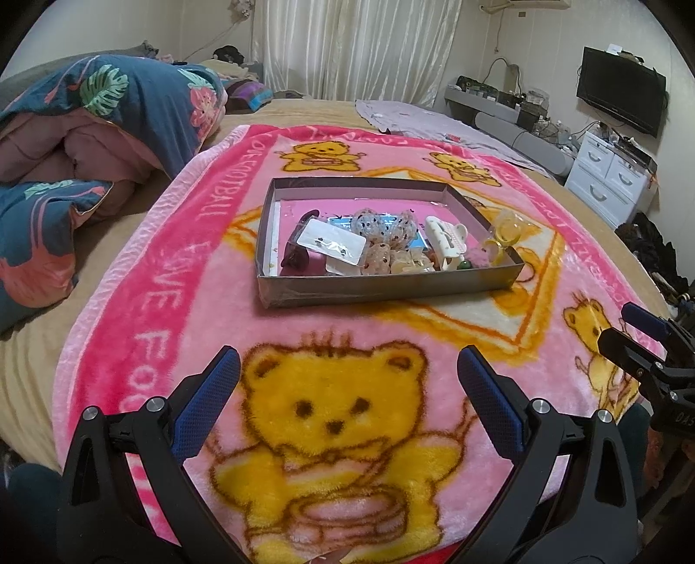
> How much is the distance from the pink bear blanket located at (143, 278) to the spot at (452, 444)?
around 354 millimeters
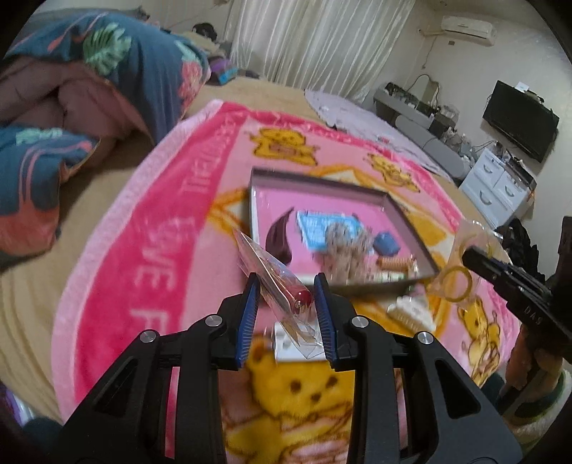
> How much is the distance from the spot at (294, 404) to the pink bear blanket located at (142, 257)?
around 233 millimeters
